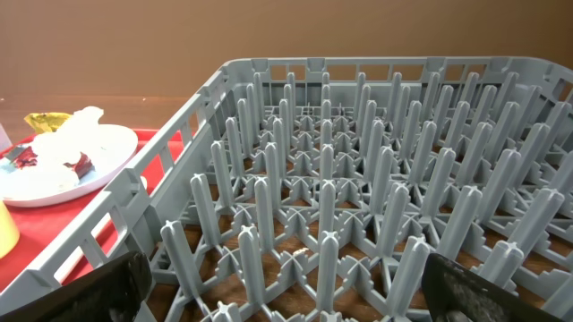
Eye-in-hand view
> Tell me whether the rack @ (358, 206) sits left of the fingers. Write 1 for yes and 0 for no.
0
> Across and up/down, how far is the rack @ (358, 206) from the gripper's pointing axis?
7.9 centimetres to the right; 10.3 centimetres down
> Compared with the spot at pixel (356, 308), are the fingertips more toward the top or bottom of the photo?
Top
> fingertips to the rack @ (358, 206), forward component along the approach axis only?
Approximately 19.2 centimetres
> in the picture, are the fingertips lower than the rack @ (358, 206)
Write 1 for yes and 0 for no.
1
